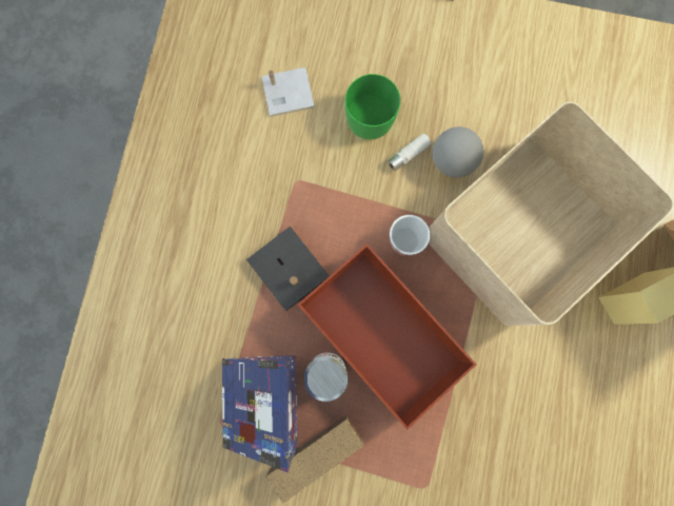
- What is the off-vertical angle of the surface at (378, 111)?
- 90°
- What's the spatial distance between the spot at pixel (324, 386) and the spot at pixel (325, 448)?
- 5.1 inches
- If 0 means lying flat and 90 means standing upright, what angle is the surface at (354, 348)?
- 0°
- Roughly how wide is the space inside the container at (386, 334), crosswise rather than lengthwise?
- 4.7 inches
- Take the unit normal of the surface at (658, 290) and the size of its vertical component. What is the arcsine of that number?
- 89°
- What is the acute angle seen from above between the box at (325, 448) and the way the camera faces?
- 55°
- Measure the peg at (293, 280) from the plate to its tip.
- 0.9 inches
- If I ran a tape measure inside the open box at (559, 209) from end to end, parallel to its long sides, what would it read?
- 9.1 inches
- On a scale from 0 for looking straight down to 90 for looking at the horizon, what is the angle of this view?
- 9°
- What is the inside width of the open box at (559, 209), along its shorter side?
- 7.4 inches
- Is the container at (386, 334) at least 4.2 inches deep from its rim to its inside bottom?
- no
